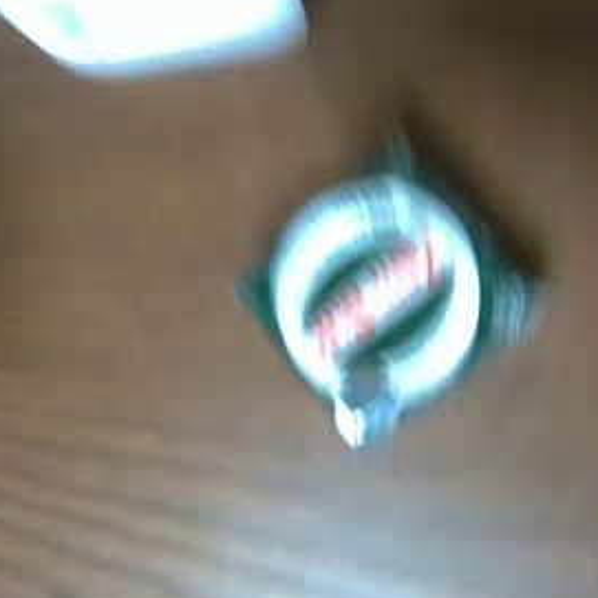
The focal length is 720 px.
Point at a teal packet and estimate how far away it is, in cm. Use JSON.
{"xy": [393, 290], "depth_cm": 18.6}
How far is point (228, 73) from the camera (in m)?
0.218
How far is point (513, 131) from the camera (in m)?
0.189
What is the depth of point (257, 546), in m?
0.227
